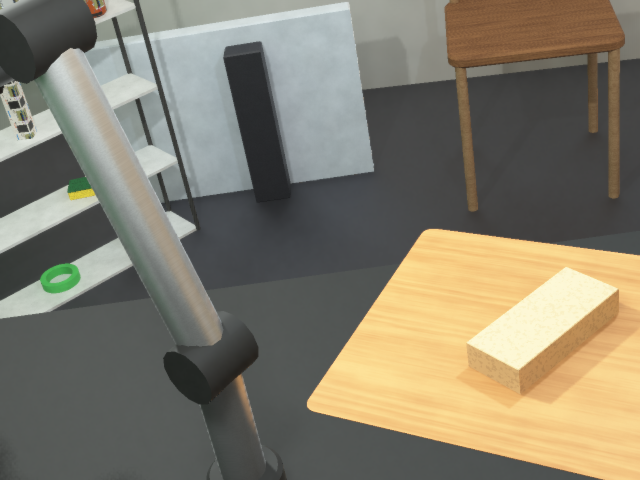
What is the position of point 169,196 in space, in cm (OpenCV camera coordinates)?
(-46.4, -13.4, 305.3)

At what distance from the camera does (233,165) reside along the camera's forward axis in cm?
299.6

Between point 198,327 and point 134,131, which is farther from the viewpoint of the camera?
point 134,131

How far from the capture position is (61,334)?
1.179 meters

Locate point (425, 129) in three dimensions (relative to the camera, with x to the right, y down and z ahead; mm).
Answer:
(340, -356, 3191)

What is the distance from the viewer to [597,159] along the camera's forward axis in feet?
9.403

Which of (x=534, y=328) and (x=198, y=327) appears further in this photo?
(x=534, y=328)

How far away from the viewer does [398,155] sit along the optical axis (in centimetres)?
307.6

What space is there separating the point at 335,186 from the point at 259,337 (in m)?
1.890

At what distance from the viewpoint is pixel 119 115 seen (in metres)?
2.901

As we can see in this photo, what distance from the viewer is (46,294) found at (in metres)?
2.728

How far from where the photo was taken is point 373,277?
117.3cm

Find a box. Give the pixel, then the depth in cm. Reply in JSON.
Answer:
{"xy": [542, 329], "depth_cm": 99.5}

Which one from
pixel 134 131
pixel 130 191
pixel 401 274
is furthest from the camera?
pixel 134 131

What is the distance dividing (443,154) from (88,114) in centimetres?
237.5

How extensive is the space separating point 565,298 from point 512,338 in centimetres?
8.3

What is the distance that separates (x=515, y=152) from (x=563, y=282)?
1.975 metres

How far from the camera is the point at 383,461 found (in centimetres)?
92.6
